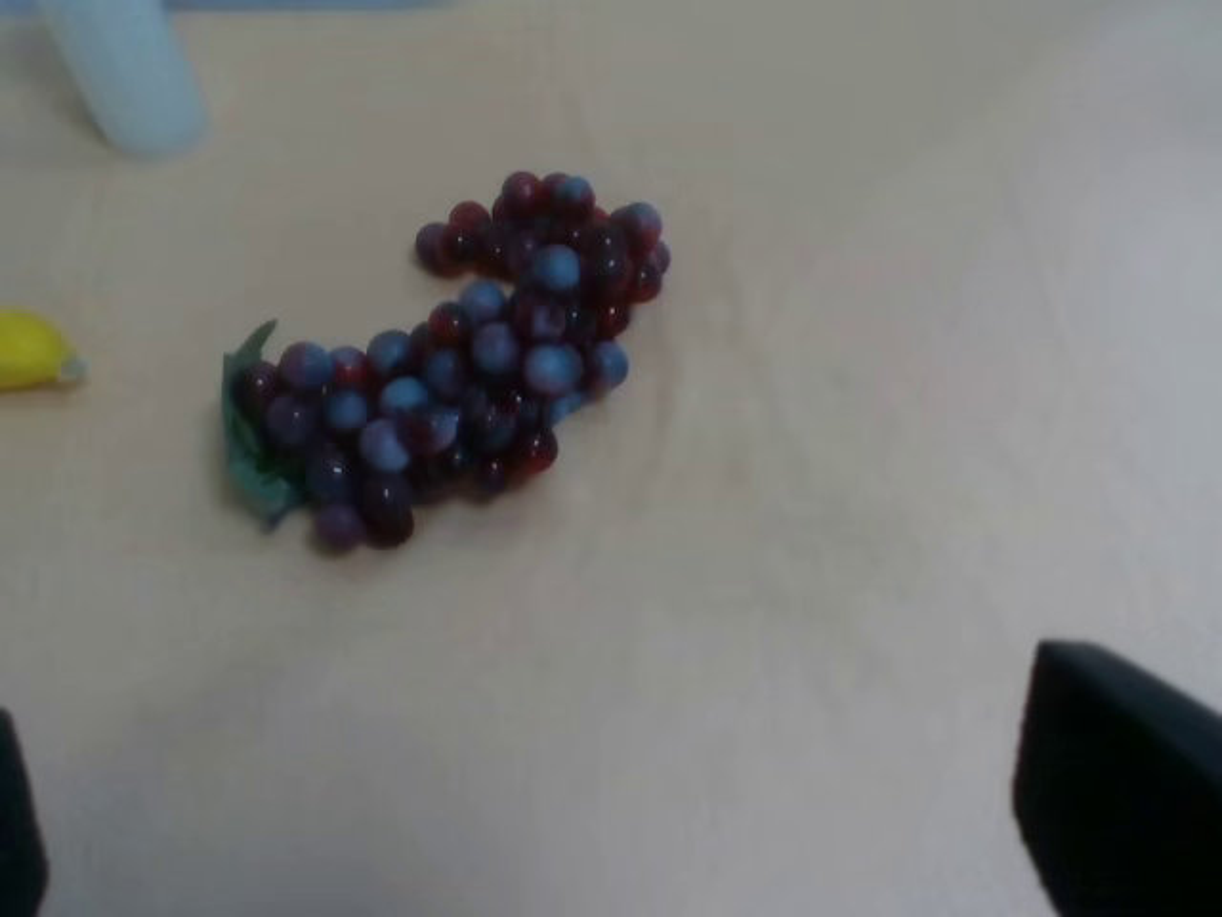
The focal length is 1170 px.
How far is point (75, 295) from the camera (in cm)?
51.3
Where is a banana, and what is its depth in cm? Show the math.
Pixel: (29, 354)
Edge pixels: (42, 318), (42, 388)
Size in the image = 388 - 318 = 70 px
Real size ≈ 2.8 cm
Depth = focal length · real size / size in the image = 1170 · 2.8 / 70 = 46.8 cm
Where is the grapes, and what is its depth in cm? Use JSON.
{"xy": [449, 392], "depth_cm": 41.3}
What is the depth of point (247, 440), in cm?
42.9
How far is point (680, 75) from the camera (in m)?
0.57
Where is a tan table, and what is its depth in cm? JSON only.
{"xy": [879, 438], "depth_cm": 44.5}
